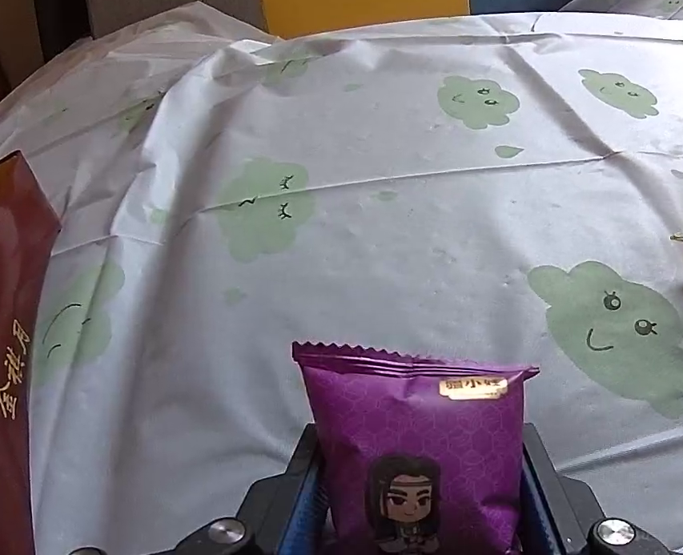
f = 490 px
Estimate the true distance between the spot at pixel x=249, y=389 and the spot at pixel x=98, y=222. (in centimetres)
14.6 cm
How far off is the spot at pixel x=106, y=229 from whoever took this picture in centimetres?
22.6 cm
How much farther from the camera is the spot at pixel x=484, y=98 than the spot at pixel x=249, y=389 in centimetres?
11.0 cm
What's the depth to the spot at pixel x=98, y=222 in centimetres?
23.2 cm
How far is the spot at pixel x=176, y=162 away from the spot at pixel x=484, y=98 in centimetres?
17.4 cm
